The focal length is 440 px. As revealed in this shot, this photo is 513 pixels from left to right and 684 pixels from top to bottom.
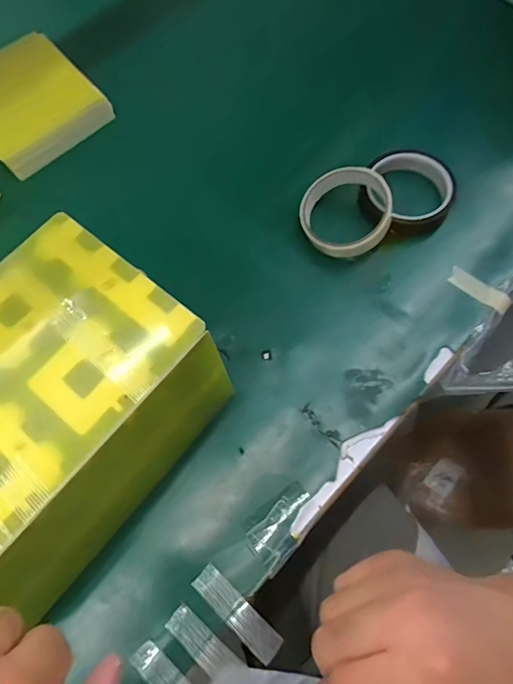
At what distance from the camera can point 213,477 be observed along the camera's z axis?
36.7 centimetres

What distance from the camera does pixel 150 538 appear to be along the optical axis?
1.161 feet

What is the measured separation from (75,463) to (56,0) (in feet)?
2.320

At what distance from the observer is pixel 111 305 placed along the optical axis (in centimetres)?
27.1

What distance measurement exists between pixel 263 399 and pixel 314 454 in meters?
0.064

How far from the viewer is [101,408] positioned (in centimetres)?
24.9

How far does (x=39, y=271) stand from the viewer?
11.14 inches

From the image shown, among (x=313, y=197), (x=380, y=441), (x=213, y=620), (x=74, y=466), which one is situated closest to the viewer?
(x=74, y=466)

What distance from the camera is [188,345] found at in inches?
10.31

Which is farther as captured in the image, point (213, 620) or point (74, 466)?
point (213, 620)

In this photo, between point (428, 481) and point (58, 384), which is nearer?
point (58, 384)

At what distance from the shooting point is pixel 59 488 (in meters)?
0.236

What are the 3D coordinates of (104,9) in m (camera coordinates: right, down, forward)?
(-0.218, -0.479, 0.631)

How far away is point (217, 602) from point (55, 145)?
0.484m

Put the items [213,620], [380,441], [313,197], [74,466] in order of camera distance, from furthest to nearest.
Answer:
1. [313,197]
2. [380,441]
3. [213,620]
4. [74,466]

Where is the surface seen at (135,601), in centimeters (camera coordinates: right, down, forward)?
(-9.3, 20.1, 34.0)

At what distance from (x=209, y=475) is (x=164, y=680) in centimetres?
14.4

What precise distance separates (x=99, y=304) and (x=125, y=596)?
0.231 metres

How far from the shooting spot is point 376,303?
0.410 m

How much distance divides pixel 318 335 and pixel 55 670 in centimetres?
30.8

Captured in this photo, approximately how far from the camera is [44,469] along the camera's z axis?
239 millimetres

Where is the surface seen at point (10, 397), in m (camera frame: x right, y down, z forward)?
(-0.144, 0.032, 0.256)
